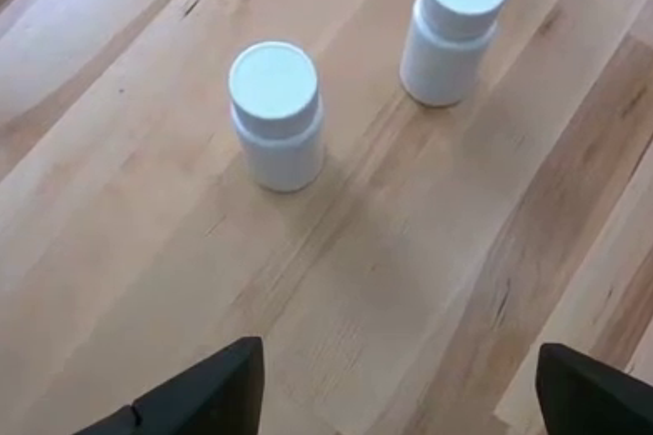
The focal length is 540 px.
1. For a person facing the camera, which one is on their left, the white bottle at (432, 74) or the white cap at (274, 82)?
the white bottle
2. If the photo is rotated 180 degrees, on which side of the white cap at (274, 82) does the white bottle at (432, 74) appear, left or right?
left
